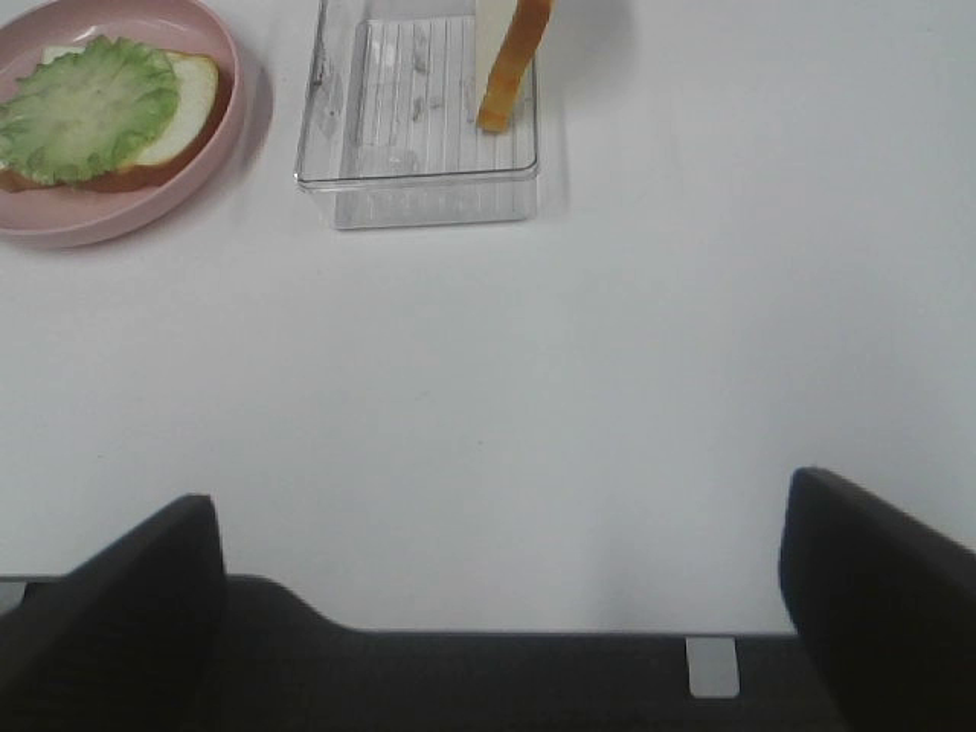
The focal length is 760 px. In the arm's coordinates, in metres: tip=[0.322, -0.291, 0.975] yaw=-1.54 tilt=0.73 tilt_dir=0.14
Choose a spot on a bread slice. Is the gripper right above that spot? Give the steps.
Bread slice: pixel (507, 75)
Spot straight below the gripper: (525, 597)
Gap right in the image ≈ -0.003 m
Gap up in the image ≈ 0.272 m
Image right, in the arm's axes = (cos(yaw), sin(yaw)) = (cos(-1.54), sin(-1.54)) = (0.031, -1.000)
Image up, in the arm's axes = (-sin(yaw), cos(yaw)) = (1.000, 0.031)
Move = gap right × image right + gap up × image up = -0.003 × (0.031, -1.000) + 0.272 × (1.000, 0.031) = (0.272, 0.011) m
New position = tip + move = (0.322, -0.291) + (0.272, 0.011) = (0.594, -0.280) m
Distance to move = √(0.272² + 0.011²) = 0.272 m
Lined up (within 0.02 m)? 0.272 ≥ 0.02, so no
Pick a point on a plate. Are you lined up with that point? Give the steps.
Plate: pixel (58, 217)
Spot straight below the gripper: (525, 597)
Gap right in the image ≈ -0.272 m
Gap up in the image ≈ 0.219 m
Image right, in the arm's axes = (cos(yaw), sin(yaw)) = (cos(-1.54), sin(-1.54)) = (0.031, -1.000)
Image up, in the arm's axes = (-sin(yaw), cos(yaw)) = (1.000, 0.031)
Move = gap right × image right + gap up × image up = -0.272 × (0.031, -1.000) + 0.219 × (1.000, 0.031) = (0.211, 0.279) m
New position = tip + move = (0.322, -0.291) + (0.211, 0.279) = (0.533, -0.012) m
Distance to move = √(0.211² + 0.279²) = 0.350 m
Lined up (within 0.02 m)? 0.350 ≥ 0.02, so no
